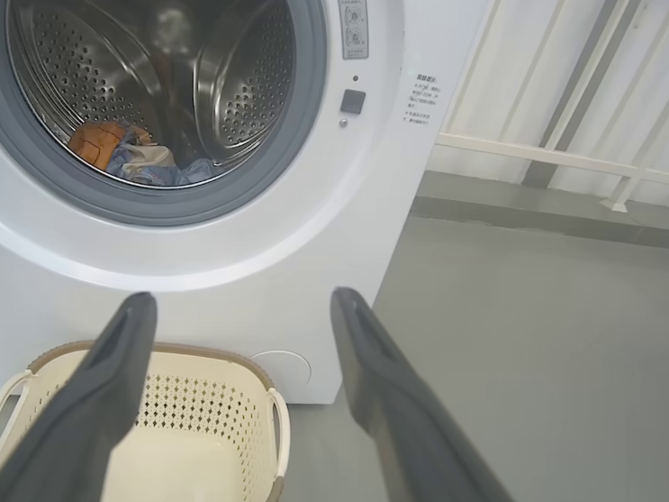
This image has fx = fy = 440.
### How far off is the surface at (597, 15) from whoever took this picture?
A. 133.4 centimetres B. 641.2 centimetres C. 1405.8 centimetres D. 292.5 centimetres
A.

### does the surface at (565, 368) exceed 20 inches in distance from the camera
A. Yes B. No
A.

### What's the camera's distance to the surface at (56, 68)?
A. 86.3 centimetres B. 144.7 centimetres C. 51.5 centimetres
C.

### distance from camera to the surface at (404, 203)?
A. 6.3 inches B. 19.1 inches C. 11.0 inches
B.

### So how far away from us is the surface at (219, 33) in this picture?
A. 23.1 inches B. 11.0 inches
A.

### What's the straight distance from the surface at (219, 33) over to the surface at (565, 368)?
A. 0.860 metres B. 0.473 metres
A.

